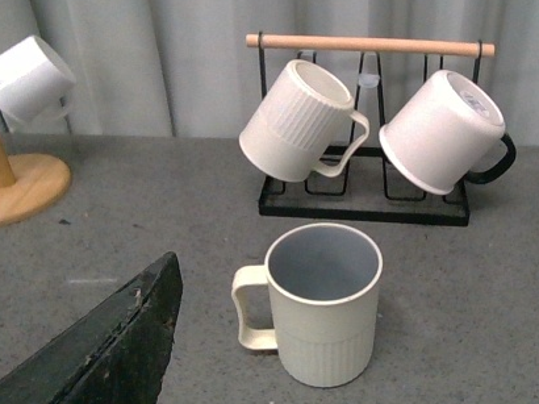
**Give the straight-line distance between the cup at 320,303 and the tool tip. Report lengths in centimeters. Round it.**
25cm

